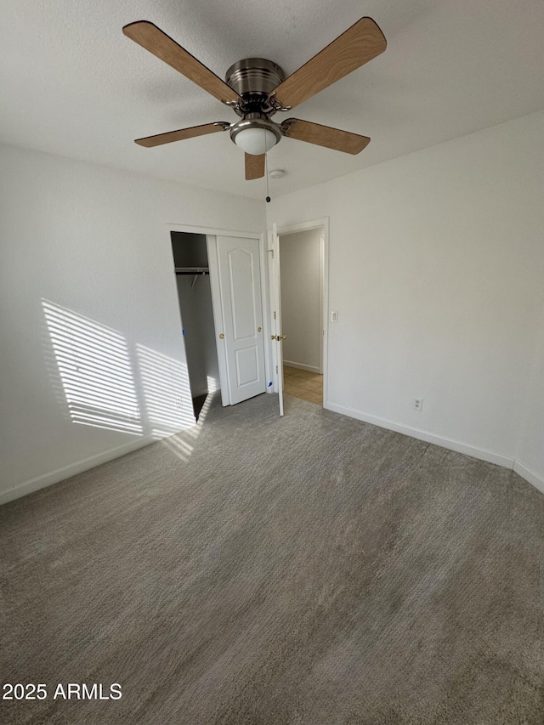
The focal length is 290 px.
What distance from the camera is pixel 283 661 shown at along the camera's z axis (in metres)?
1.22

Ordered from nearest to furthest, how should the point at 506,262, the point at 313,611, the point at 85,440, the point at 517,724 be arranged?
the point at 517,724
the point at 313,611
the point at 506,262
the point at 85,440

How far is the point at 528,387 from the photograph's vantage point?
7.14 feet

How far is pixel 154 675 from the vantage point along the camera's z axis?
1.20 metres

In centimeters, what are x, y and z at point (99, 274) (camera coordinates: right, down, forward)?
(-146, -75, 246)

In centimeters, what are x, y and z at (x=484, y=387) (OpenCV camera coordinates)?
(173, 21, 238)

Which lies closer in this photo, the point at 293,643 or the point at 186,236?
the point at 293,643

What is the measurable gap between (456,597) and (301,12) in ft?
8.69

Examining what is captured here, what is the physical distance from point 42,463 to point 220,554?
1713 mm

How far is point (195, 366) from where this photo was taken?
13.6 ft

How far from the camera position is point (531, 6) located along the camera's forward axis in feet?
3.65

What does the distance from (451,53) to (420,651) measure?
2.65 meters

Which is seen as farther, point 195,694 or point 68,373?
point 68,373

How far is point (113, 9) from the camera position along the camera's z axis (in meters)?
1.08

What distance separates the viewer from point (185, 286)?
3898 millimetres

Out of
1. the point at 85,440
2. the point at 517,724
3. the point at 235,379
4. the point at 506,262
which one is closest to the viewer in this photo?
the point at 517,724

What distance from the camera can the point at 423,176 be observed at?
2365 millimetres

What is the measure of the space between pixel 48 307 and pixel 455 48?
2881 millimetres

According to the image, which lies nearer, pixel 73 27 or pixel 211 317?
pixel 73 27

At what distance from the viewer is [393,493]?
216 cm

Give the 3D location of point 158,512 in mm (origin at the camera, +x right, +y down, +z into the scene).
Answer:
(-805, 1061, 2066)

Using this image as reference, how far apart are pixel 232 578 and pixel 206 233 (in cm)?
304

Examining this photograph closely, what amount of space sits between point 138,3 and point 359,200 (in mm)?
2187
